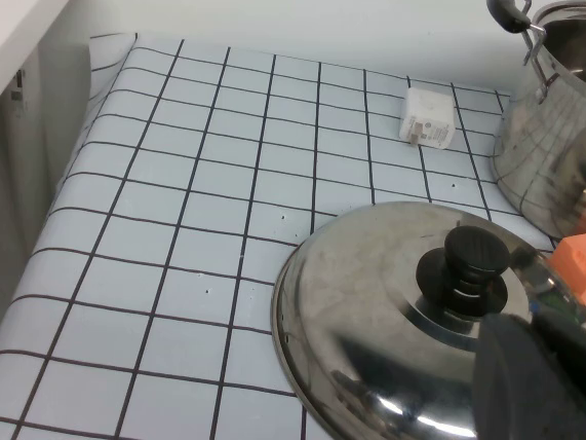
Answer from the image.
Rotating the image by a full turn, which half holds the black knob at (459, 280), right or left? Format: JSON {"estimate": "right"}
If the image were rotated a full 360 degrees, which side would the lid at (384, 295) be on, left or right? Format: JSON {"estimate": "right"}
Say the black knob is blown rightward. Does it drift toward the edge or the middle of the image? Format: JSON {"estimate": "the edge"}
